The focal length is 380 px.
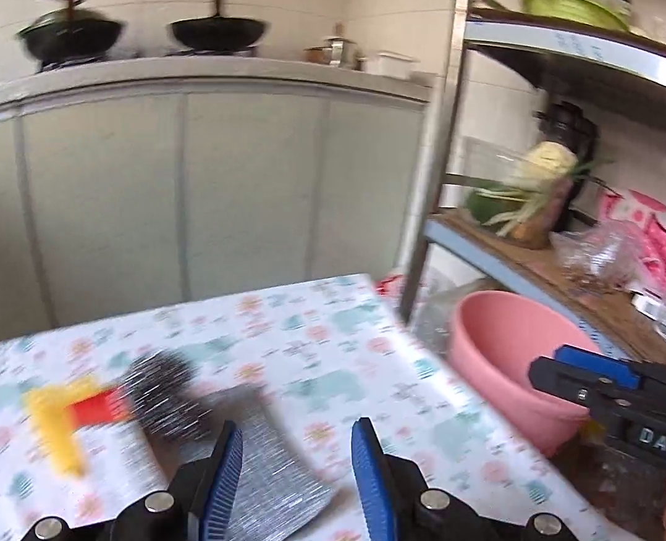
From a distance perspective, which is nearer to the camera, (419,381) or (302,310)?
(419,381)

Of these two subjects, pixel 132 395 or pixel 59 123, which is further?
pixel 59 123

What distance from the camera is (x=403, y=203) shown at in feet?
4.254

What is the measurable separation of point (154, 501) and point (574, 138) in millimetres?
834

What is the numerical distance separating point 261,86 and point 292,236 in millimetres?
455

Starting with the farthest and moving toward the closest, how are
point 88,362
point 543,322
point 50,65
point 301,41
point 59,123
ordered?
1. point 301,41
2. point 50,65
3. point 59,123
4. point 543,322
5. point 88,362

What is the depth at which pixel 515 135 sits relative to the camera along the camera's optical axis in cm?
91.2

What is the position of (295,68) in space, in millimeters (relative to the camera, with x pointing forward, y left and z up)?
(894, 84, 533)

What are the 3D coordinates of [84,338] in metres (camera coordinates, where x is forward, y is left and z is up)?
(0.296, 0.229, -0.055)

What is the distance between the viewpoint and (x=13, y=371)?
242 mm

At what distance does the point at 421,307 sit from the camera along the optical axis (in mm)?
767

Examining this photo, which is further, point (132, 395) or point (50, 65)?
point (50, 65)

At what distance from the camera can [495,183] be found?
0.603m

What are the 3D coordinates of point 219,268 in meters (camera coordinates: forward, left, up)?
(1.051, 0.320, 0.011)

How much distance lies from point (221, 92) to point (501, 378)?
85.6cm

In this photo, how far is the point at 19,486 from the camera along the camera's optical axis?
0.521 ft

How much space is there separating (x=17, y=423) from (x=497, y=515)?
0.367m

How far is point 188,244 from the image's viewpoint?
38.12 inches

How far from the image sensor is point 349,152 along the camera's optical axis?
3.613 feet

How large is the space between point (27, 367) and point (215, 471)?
296mm

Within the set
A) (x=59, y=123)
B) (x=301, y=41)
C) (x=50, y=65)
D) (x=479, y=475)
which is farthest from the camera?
(x=301, y=41)

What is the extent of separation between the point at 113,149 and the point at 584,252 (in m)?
0.950

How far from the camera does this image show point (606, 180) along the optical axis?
697mm
